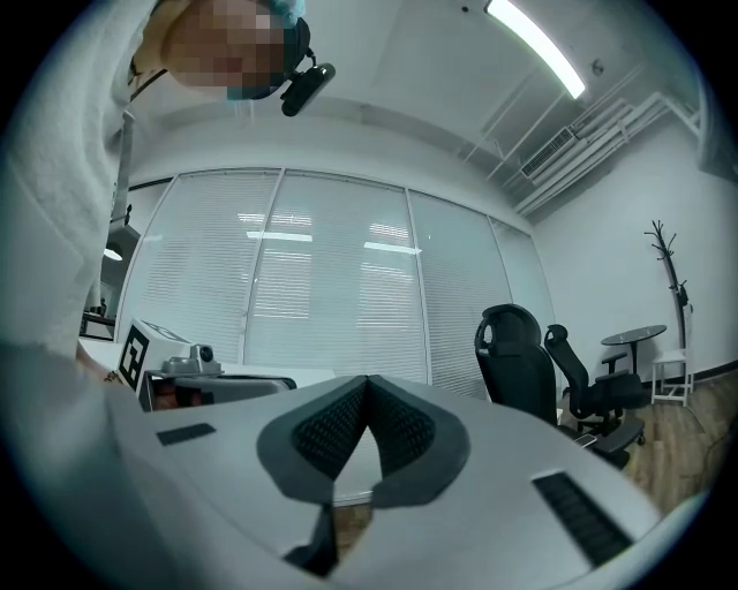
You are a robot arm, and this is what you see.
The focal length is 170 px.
Prompt: Report the depth value at the spot at (285, 249). Measure in centimetres. A rough figure will do.
Response: 104cm

Prompt: How much more distant than the spot at (399, 399) is the spot at (521, 323), in centimetres? A rough figure will do.
Response: 36cm

Prompt: Find the distance between the spot at (518, 293) and the camera. Measure in centimetres. A rough figure will do.
Response: 152cm

Prompt: If I'm looking through this camera, how far away is the spot at (388, 349), in centimetres? A rough figure will do.
Response: 100cm

Prompt: How far apart, point to point, are the spot at (285, 249) and the spot at (399, 399), in centimetres? A rough figure will do.
Response: 115cm

Prompt: What's the camera's distance to the spot at (366, 196), in centimetres? A rough figure will do.
Response: 135cm

